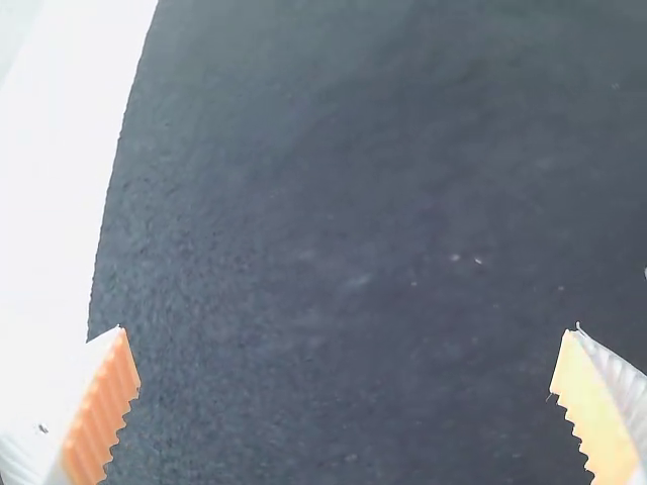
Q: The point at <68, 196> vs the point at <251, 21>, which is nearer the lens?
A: point at <68, 196>
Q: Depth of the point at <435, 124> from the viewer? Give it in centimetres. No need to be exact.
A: 46
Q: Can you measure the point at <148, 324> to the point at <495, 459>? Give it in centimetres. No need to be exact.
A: 27
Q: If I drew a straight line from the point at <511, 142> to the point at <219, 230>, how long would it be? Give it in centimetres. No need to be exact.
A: 25
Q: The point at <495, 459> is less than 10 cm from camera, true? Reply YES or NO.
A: NO
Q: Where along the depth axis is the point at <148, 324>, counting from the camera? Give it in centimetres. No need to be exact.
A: 39
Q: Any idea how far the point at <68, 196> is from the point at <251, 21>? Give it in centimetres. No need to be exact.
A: 28
